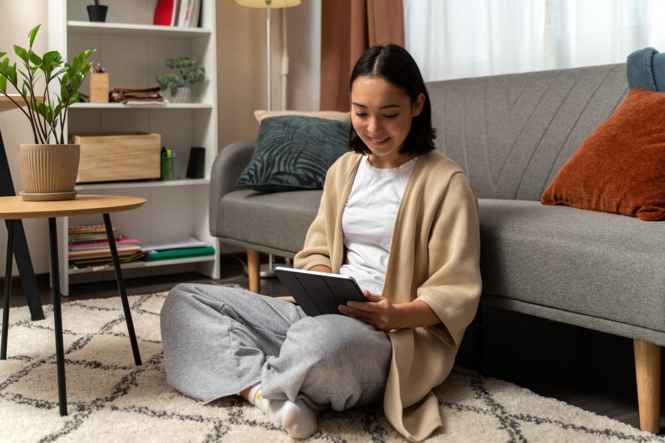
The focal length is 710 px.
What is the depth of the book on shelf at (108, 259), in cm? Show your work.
Endpoints: (68, 265), (147, 255)
Physical size ≈ 32.3 cm
Apparent size = √((147 - 68)² + (265 - 255)²) = 80 px
Depth = focal length · physical size / apparent size = 710 · 32.3 / 80 = 286.7 cm
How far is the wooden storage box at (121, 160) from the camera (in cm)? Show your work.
Endpoints: (70, 141), (160, 137)
Physical size ≈ 36.5 cm
Apparent size = √((160 - 70)² + (141 - 137)²) = 90 px
Depth = focal length · physical size / apparent size = 710 · 36.5 / 90 = 287.9 cm
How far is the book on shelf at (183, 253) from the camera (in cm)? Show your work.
Endpoints: (143, 256), (214, 250)
Physical size ≈ 31.4 cm
Apparent size = √((214 - 143)² + (256 - 250)²) = 71 px
Depth = focal length · physical size / apparent size = 710 · 31.4 / 71 = 314.0 cm
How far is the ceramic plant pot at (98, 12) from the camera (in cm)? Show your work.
Endpoints: (86, 9), (108, 9)
Physical size ≈ 8.6 cm
Apparent size = 108 - 86 = 22 px
Depth = focal length · physical size / apparent size = 710 · 8.6 / 22 = 277.5 cm
